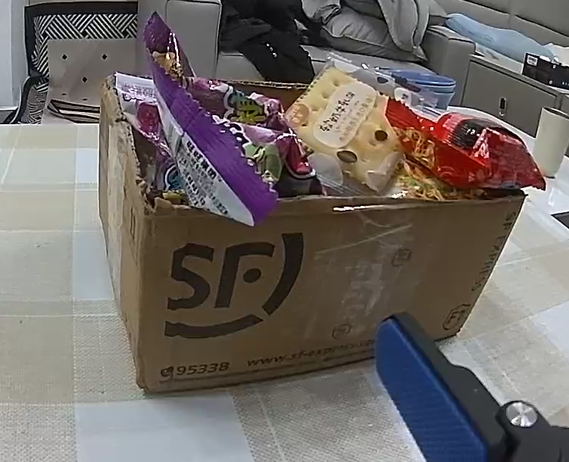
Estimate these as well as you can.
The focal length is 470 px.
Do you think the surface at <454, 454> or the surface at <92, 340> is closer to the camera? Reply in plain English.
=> The surface at <454, 454> is closer.
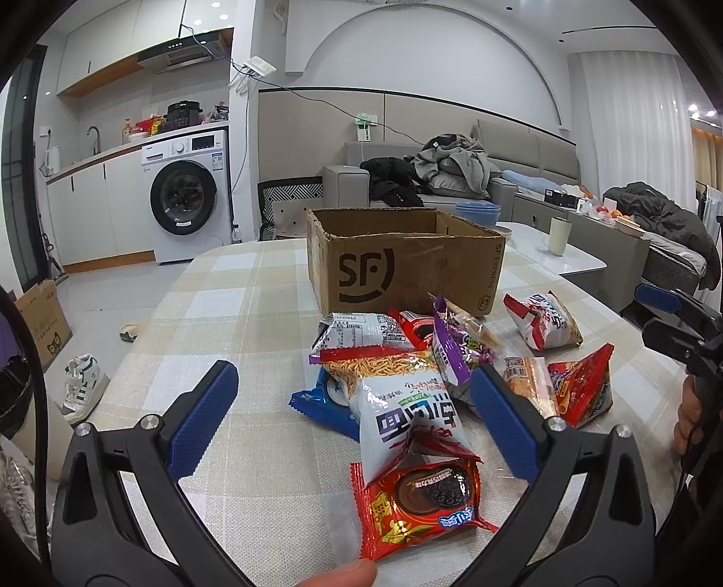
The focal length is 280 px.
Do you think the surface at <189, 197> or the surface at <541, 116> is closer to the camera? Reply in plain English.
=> The surface at <189, 197> is closer.
